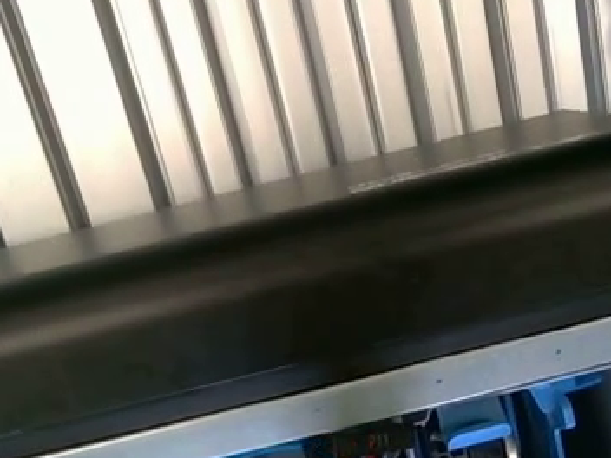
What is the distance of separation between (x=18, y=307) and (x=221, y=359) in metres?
0.05

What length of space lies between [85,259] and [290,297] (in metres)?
0.05

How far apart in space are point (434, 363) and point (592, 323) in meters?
0.04

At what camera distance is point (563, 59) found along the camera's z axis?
0.31 meters

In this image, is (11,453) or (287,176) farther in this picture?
(287,176)

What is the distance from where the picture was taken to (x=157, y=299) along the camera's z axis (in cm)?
14.8

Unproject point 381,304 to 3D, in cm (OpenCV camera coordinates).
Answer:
(1.6, 1.6, 14.7)

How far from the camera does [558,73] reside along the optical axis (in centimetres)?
31.0

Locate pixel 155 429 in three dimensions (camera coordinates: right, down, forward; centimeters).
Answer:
(-3.4, 4.5, 15.2)

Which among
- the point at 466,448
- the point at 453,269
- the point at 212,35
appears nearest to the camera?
the point at 453,269

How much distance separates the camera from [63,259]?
167mm

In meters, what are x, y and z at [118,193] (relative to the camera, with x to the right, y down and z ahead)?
(-0.084, -0.016, 0.314)

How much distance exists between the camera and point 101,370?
0.485ft

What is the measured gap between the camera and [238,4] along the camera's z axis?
30.1cm

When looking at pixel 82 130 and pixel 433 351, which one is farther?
pixel 82 130

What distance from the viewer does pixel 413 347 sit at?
14.9cm

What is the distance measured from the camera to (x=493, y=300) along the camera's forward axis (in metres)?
0.15

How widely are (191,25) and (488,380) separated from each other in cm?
21.3

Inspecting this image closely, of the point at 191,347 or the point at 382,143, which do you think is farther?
the point at 382,143

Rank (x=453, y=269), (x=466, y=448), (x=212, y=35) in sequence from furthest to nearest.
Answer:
(x=212, y=35) → (x=466, y=448) → (x=453, y=269)

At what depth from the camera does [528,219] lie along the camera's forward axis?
0.15 meters

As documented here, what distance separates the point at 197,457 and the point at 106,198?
7.31 inches

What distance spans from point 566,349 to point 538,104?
0.613 ft
